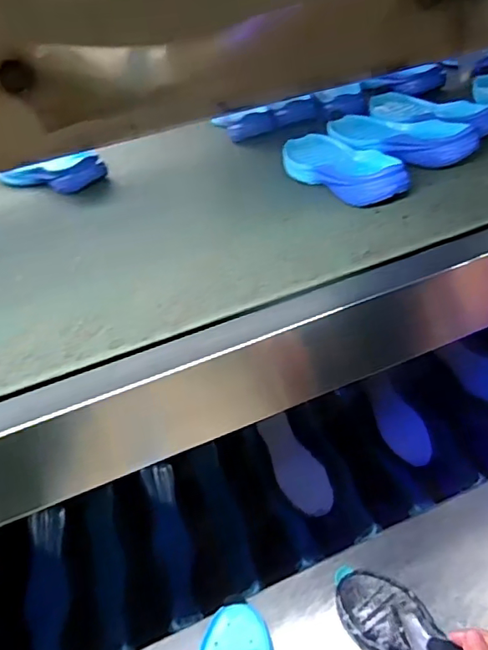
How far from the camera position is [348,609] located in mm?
645

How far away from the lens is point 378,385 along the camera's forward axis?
2.986 feet

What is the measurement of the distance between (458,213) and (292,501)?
0.508 meters

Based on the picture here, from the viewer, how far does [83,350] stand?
0.520m

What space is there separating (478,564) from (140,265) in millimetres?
583

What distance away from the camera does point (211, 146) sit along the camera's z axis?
2.964 feet

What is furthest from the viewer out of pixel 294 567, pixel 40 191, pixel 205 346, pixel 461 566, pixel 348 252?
pixel 40 191

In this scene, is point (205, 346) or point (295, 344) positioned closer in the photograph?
point (205, 346)

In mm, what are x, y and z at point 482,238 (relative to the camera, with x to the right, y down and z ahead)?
(254, -93, 539)

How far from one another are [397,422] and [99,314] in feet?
1.796

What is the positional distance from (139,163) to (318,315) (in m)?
0.508

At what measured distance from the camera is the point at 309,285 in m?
0.535

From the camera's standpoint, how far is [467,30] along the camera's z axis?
261mm

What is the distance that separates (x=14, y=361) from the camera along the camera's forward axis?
0.527 m

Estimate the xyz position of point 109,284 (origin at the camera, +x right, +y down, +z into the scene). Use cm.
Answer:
(-15.0, -4.7, 62.9)

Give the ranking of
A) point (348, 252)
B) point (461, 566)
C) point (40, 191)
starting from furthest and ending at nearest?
point (40, 191) → point (461, 566) → point (348, 252)

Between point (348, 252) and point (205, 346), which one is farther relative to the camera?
point (348, 252)

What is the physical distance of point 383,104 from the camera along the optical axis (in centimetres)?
87.6

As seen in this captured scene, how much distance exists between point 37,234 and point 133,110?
0.578 metres

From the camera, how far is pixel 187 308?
1.761 feet

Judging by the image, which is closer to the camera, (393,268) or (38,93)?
(38,93)

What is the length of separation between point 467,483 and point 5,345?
27.00 inches

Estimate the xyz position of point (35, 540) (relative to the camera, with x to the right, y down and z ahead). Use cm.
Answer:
(-32.9, 34.6, 90.1)
